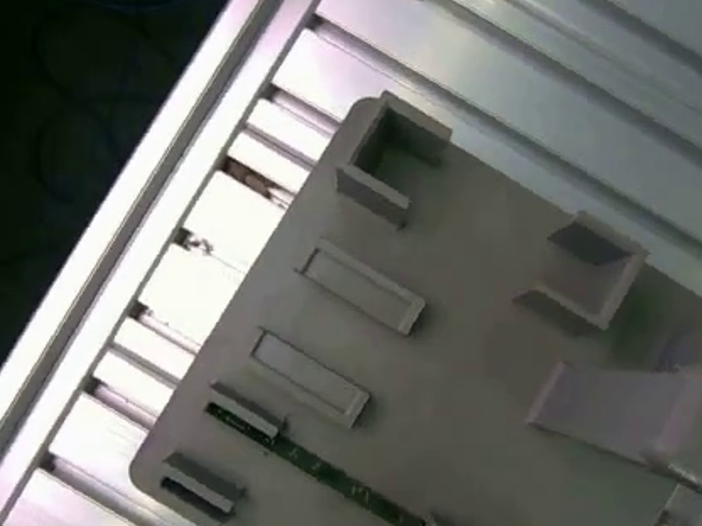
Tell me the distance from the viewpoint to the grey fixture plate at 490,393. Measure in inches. The depth is 11.7 inches.
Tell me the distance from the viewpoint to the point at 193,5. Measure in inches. The depth is 46.8 inches.
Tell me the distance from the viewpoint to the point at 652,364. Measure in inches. The depth is 11.7 inches.
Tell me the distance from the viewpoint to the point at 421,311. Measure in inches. The depth is 11.5 inches.
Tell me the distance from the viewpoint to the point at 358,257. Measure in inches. The depth is 12.0 inches.
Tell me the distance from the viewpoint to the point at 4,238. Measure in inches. The depth is 44.8 inches.
